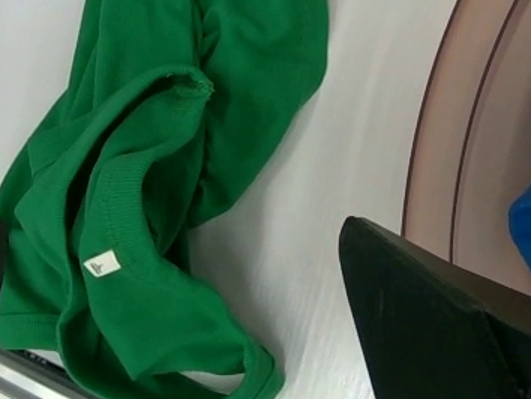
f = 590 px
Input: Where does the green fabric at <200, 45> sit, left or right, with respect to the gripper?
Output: The answer is right.
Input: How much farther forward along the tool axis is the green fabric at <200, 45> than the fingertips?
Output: The green fabric at <200, 45> is 8.0 in ahead.
